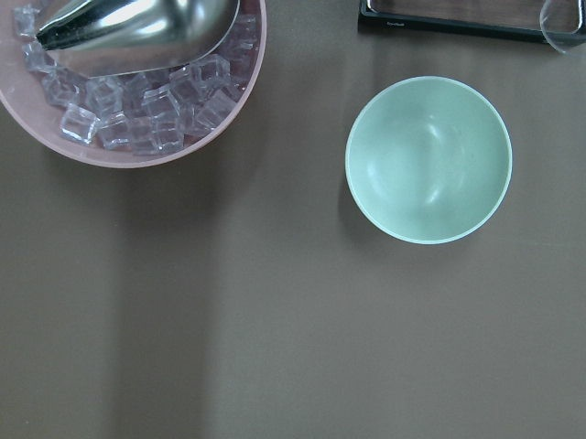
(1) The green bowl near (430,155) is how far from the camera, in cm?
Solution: 39.0 centimetres
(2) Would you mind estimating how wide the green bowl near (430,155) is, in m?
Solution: 0.135 metres
